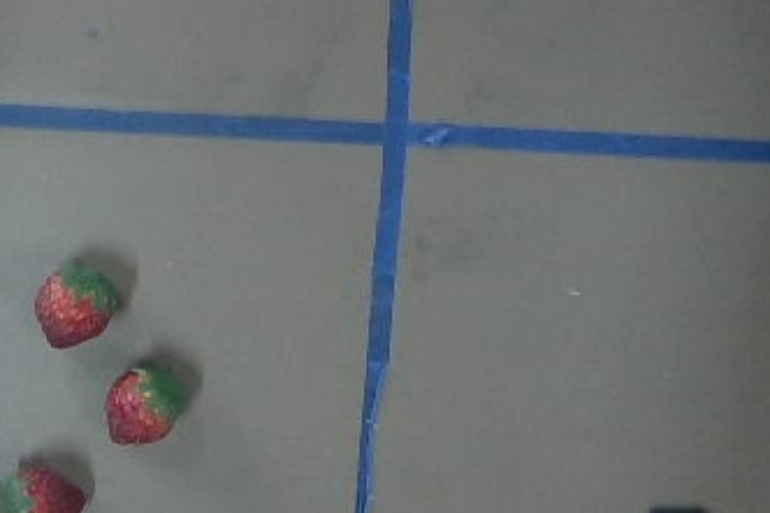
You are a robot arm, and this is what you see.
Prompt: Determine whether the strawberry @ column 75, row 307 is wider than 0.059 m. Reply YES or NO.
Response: NO

